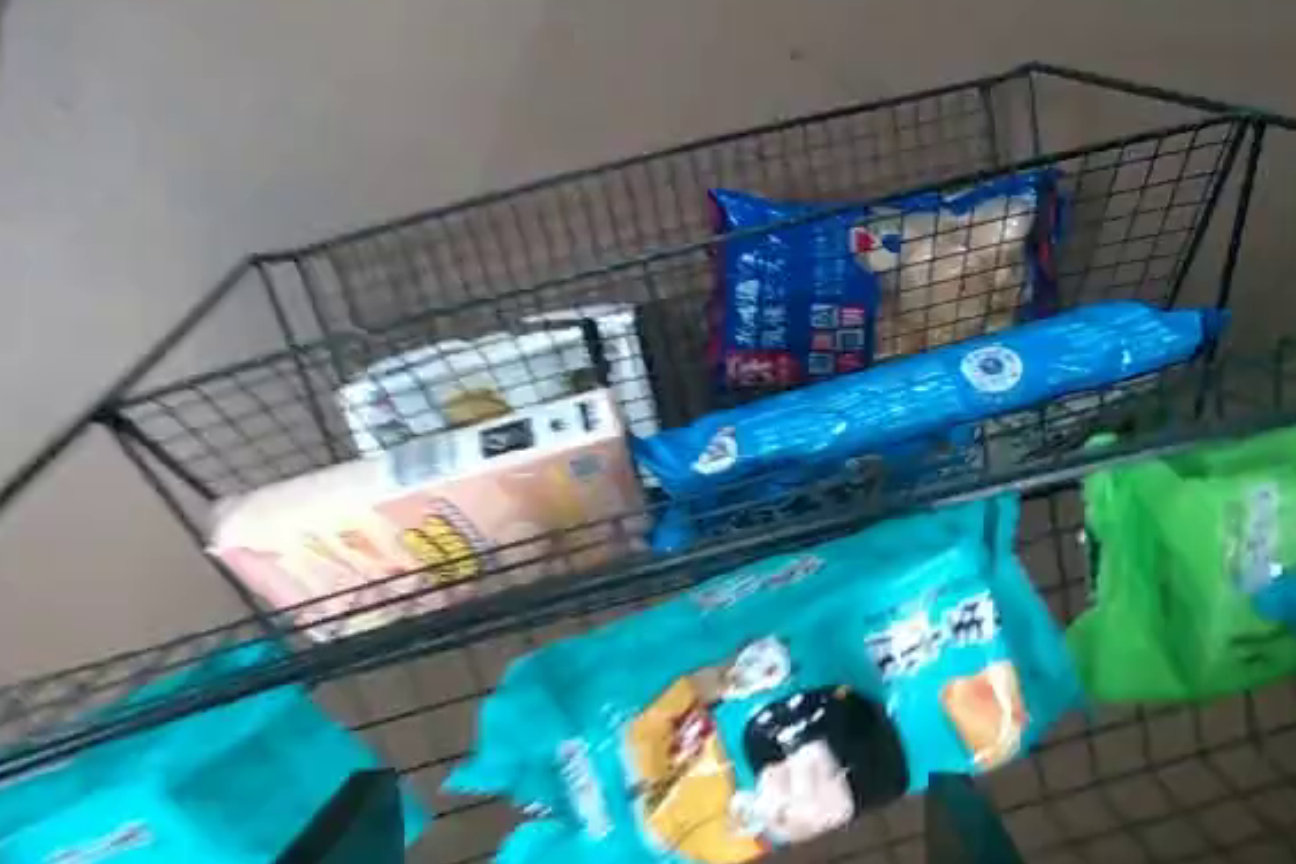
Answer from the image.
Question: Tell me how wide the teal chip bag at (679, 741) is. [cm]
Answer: Just about 5.0cm.

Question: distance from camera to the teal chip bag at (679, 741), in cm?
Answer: Its depth is about 15.4cm.

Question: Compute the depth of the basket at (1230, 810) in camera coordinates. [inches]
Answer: Somewhere near 24.3in.

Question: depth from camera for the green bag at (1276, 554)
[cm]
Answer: I'd say 15.2cm.

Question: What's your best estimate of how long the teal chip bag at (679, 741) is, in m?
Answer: About 0.102m.

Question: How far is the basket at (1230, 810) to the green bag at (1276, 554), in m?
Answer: ~0.580m

